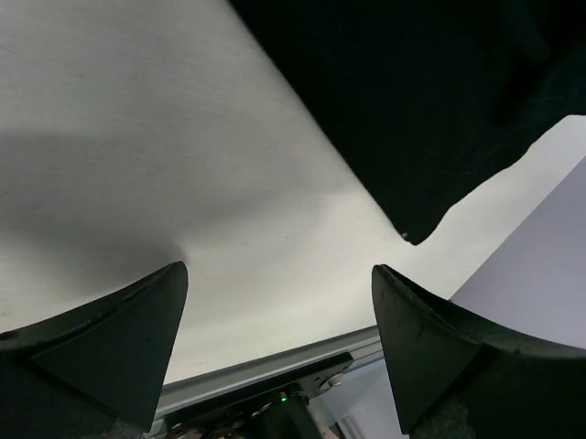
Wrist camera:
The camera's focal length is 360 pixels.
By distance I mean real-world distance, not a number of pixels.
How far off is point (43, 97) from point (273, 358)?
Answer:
around 23.6 centimetres
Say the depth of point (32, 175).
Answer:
around 9.8 centimetres
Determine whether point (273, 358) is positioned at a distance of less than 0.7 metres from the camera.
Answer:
yes
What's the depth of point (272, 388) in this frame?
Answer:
around 29.6 centimetres
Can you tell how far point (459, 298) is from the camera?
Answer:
around 49.7 centimetres
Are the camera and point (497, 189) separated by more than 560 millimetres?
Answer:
no
